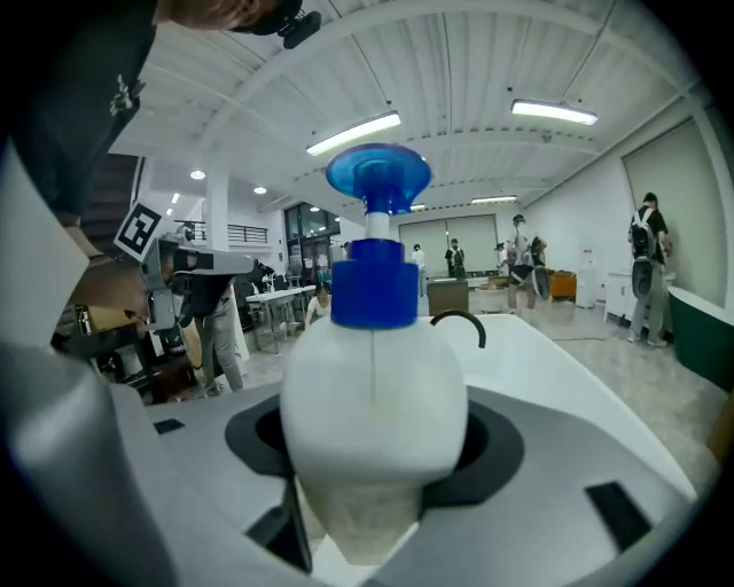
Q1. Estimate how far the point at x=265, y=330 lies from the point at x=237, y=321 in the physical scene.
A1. ~56 centimeters

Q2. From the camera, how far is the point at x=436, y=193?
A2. ~410 centimeters

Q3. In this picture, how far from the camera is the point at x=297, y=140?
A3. ~180 centimeters

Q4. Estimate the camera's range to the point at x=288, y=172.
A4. ~254 centimeters

